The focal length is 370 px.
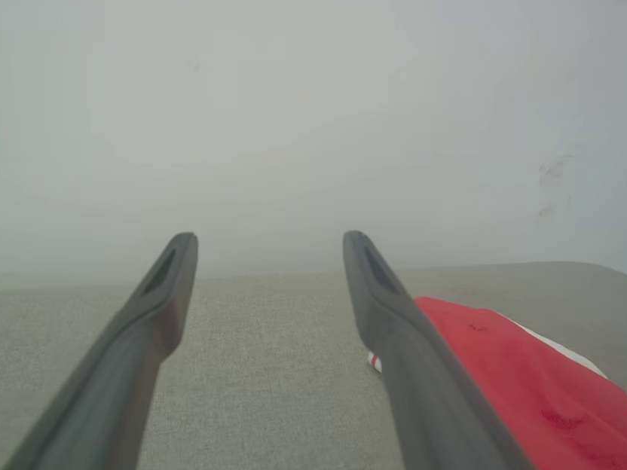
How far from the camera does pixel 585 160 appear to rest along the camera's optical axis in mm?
812

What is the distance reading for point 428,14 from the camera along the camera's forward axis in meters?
0.583

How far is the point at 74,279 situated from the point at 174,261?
2.073 ft

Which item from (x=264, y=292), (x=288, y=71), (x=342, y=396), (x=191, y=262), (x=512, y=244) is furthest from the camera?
(x=512, y=244)

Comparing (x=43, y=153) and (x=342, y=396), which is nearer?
(x=342, y=396)

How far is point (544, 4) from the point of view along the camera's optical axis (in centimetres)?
63.5

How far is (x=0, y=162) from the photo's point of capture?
486 mm

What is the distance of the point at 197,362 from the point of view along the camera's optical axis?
0.323m

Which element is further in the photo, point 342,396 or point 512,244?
point 512,244

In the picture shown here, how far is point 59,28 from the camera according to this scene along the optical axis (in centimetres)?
44.2

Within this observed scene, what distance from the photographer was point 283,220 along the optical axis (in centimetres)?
66.0

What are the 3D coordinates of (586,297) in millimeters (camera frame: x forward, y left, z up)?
(528, -373, -85)

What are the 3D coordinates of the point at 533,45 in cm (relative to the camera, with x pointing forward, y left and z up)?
(66.1, -39.2, 33.9)

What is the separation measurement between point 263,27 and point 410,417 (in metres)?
0.571

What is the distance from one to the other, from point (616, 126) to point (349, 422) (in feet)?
2.900

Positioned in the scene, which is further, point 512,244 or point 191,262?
point 512,244

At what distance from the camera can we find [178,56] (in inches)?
19.73

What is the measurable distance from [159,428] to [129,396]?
0.243 metres

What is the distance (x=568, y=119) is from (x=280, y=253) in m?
0.633

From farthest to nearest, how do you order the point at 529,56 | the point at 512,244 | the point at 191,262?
the point at 512,244
the point at 529,56
the point at 191,262

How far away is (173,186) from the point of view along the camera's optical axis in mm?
576

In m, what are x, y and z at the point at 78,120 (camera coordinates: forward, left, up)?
(0.495, 0.339, 0.165)

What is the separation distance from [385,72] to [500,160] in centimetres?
31.0
